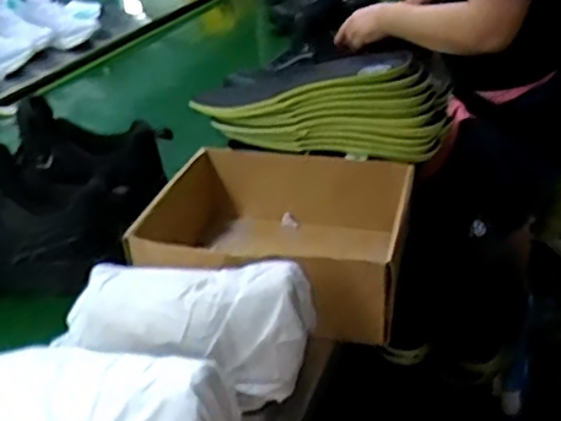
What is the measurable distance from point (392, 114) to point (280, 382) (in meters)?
0.360

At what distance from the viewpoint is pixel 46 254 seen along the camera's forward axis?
31.15 inches

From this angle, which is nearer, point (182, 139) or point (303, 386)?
point (303, 386)

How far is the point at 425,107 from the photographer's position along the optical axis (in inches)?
31.67

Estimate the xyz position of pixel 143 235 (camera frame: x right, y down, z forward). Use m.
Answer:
(-0.131, 0.023, 0.680)

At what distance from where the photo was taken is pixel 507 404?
96.8 cm

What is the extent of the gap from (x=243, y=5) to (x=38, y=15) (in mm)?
723

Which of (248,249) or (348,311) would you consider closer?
(348,311)

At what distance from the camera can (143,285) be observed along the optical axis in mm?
598

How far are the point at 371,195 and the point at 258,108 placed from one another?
0.173 metres

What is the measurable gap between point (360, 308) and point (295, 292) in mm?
109

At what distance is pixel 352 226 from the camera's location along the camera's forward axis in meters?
0.868

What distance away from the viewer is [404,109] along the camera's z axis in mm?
797

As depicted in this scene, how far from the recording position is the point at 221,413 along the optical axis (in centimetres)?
48.4

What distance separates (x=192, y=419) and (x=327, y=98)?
449mm

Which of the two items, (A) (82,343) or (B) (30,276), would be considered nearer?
(A) (82,343)

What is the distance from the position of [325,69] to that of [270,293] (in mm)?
625

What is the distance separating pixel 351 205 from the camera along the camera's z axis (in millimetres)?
857

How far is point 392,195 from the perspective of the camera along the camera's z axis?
2.716 feet

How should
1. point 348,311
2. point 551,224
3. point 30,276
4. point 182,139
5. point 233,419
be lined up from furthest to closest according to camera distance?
1. point 551,224
2. point 182,139
3. point 30,276
4. point 348,311
5. point 233,419

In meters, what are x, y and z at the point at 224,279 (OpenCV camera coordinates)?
(-0.047, 0.058, 0.593)

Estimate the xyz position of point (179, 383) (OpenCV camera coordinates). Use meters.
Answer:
(-0.066, 0.116, 0.473)

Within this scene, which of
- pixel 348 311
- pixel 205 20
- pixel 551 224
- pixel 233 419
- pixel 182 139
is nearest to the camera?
pixel 233 419
